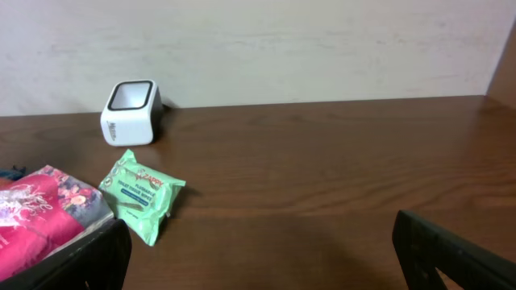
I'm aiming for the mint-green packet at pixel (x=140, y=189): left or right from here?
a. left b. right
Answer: a.
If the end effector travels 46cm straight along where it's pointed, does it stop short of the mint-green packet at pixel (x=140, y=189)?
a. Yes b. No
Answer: b.
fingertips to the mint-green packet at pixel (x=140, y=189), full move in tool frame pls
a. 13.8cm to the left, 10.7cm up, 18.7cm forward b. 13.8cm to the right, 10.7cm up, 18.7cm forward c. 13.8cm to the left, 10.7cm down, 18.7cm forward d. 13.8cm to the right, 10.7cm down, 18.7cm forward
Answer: c.
